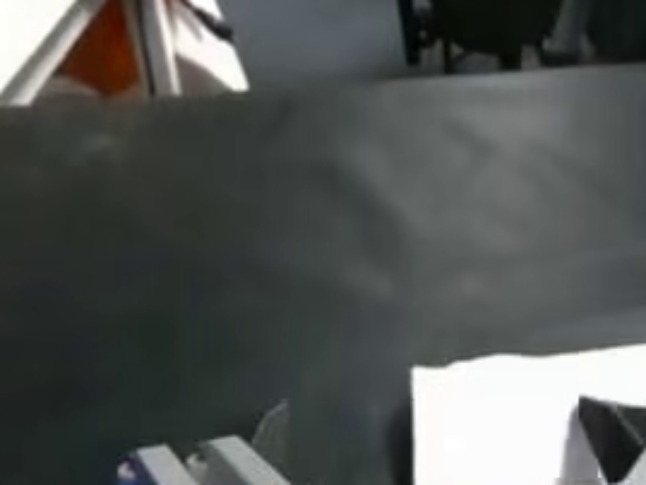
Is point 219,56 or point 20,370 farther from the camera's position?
point 219,56

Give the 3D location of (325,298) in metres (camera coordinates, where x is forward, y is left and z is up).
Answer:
(0.282, -0.002, -0.020)

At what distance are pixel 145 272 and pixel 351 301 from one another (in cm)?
8.2

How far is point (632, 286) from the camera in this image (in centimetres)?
26.8

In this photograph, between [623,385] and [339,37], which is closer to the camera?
[623,385]

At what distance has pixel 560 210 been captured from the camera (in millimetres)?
307

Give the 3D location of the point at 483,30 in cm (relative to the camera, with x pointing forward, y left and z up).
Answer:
(155.2, -32.4, 42.6)

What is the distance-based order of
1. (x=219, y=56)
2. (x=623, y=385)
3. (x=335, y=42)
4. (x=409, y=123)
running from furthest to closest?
(x=335, y=42)
(x=219, y=56)
(x=409, y=123)
(x=623, y=385)

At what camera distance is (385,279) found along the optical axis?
0.940 feet

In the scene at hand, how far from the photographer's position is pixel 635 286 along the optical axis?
268 millimetres

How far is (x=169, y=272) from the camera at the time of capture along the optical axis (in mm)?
305

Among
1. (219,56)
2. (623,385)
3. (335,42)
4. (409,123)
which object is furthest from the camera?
(335,42)

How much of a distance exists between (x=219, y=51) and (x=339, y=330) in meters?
0.889

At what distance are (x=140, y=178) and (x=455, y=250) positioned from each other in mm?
147

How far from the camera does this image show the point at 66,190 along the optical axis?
0.358m

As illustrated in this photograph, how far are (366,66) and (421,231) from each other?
1889 millimetres

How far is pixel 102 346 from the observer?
0.277 metres

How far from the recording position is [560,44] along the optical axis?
1.422 metres

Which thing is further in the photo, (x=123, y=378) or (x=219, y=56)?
(x=219, y=56)

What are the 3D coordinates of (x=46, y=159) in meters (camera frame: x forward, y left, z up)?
(0.381, 0.127, 0.039)

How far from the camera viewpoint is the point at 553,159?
33.5cm

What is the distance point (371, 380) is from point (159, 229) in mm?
122

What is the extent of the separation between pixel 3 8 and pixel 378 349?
1.459ft
